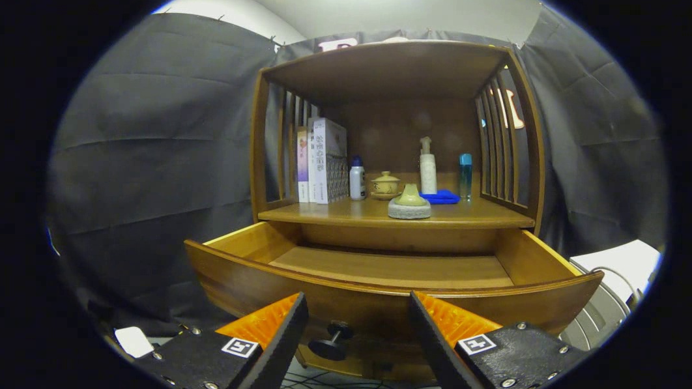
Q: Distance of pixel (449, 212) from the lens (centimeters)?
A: 37.8 cm
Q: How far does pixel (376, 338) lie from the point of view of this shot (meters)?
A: 0.160 m
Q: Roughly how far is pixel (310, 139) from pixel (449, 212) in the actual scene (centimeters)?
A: 41.8 cm
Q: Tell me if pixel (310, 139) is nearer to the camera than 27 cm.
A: no
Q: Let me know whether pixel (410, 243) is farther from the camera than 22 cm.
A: yes
